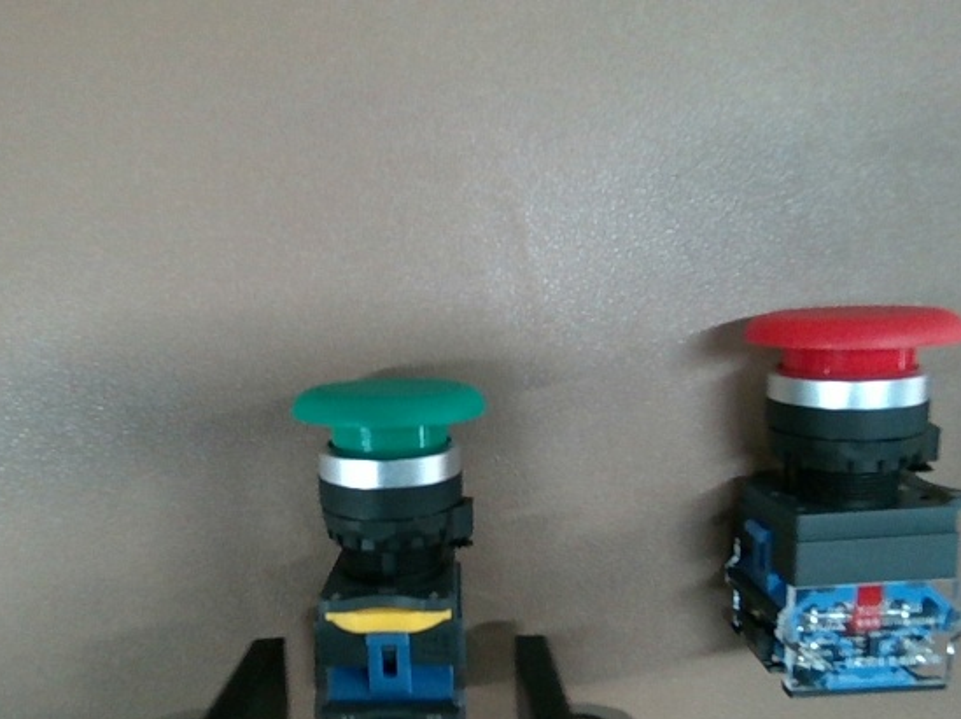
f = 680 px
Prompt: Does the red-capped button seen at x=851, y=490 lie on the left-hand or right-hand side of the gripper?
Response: right

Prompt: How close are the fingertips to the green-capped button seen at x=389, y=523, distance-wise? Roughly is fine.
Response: 52 mm

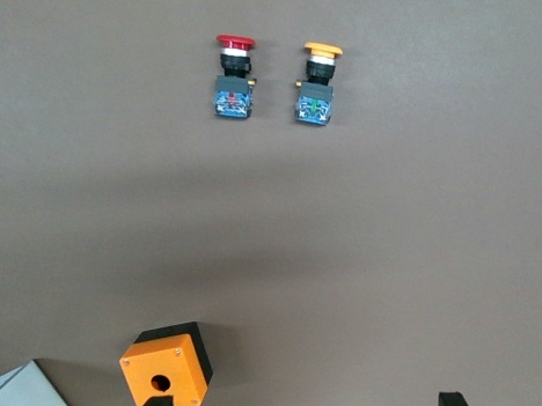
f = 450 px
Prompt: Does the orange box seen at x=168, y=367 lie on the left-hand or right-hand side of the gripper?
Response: left

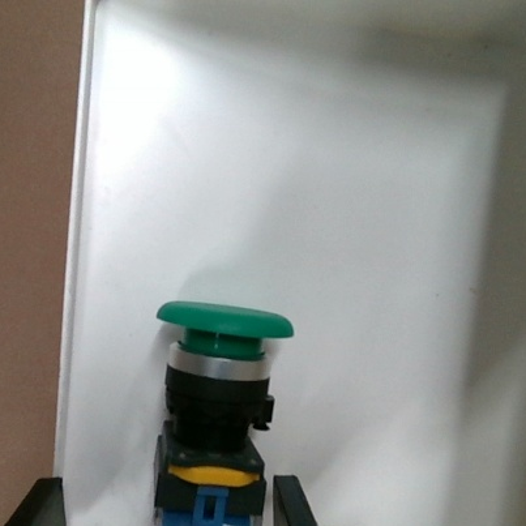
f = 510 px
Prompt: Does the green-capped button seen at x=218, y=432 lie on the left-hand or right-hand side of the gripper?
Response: right

